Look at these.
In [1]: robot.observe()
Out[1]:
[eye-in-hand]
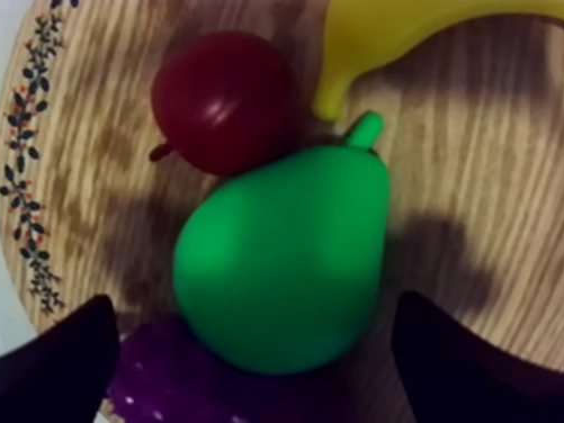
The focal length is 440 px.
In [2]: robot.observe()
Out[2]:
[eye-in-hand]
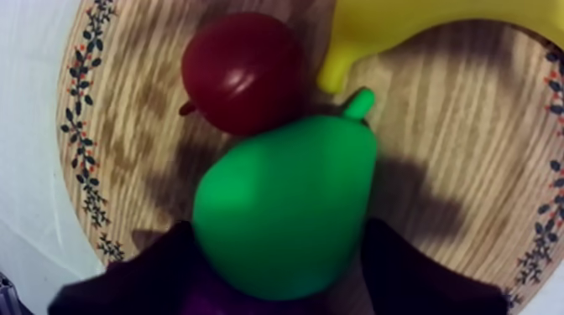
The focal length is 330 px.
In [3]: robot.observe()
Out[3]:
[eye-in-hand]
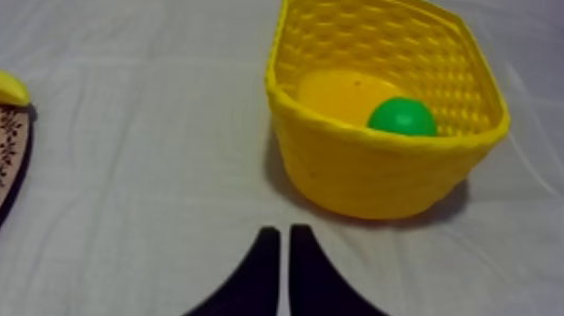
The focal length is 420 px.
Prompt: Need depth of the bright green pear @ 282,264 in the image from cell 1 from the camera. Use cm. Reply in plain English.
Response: The distance from the camera to the bright green pear @ 282,264 in the image from cell 1 is 12.4 cm.

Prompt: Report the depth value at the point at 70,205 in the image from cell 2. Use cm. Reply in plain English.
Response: The point at 70,205 in the image from cell 2 appears at a camera distance of 19.7 cm.

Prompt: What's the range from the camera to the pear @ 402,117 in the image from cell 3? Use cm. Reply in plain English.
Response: Judging by eye, the pear @ 402,117 in the image from cell 3 is 31.4 cm from the camera.

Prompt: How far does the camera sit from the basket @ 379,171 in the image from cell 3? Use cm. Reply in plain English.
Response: Along the camera's viewing axis, the basket @ 379,171 in the image from cell 3 is 26.2 cm out.

